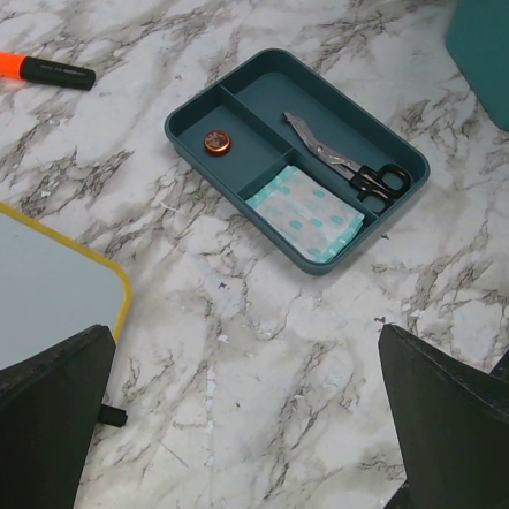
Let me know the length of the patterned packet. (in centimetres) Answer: 9.4 cm.
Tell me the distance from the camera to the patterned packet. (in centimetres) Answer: 41.0 cm.
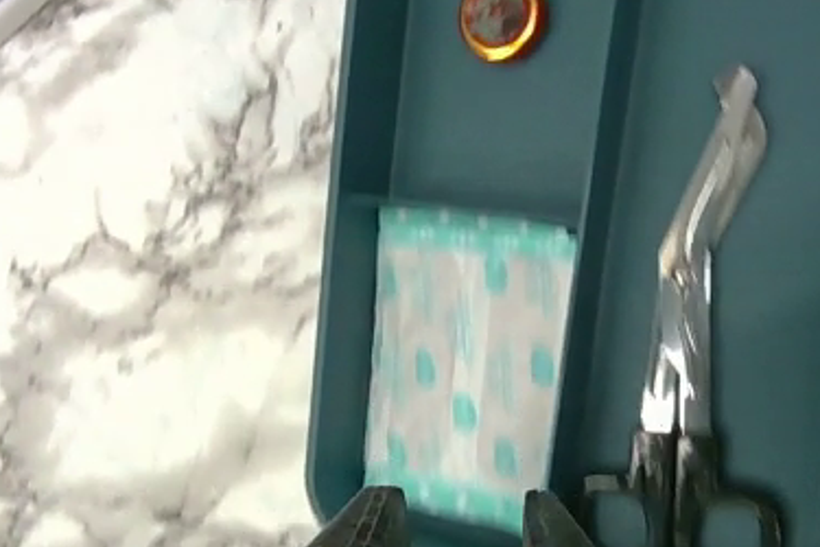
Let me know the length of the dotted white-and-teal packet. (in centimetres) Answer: 9.5 cm.
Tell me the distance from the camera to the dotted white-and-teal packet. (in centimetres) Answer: 26.7 cm.
